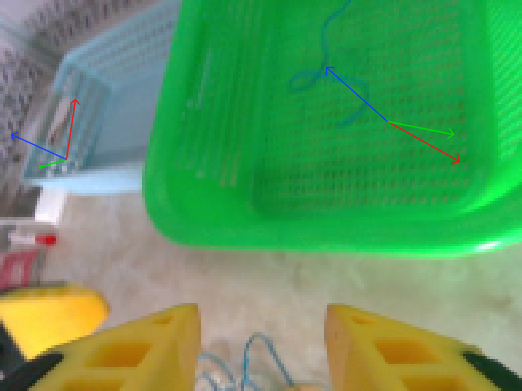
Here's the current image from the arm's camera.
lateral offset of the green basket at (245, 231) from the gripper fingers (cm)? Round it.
1cm to the left

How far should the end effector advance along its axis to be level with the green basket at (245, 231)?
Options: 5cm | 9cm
9cm

